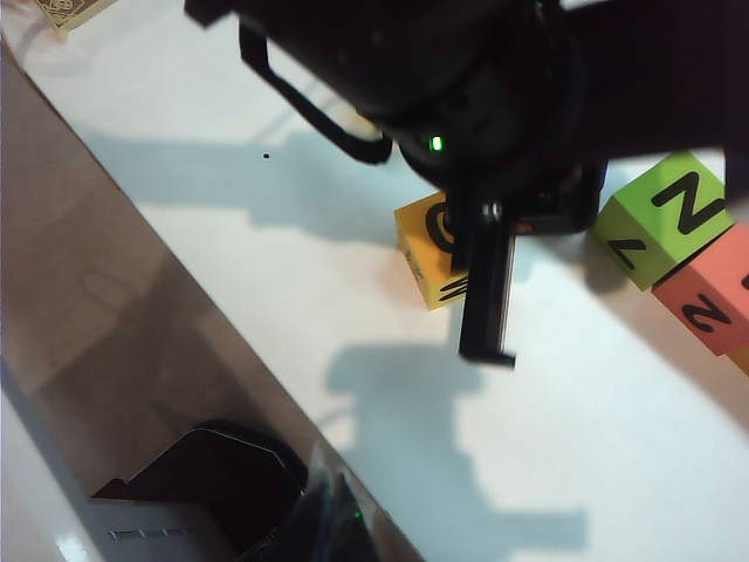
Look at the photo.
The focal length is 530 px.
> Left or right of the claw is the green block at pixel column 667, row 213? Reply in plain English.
In this image, the green block at pixel column 667, row 213 sits on the gripper's right.
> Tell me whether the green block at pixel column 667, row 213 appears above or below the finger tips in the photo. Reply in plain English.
In the photo, the green block at pixel column 667, row 213 is above the finger tips.
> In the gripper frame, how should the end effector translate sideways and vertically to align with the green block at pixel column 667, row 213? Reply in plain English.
The sideways and vertical offset from the gripper's axis to the green block at pixel column 667, row 213 is 15.5 cm right and 3.6 cm down.
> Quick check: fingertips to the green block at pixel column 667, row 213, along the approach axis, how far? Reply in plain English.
The remaining forward travel before the fingers are even with the green block at pixel column 667, row 213 is 19.9 cm.
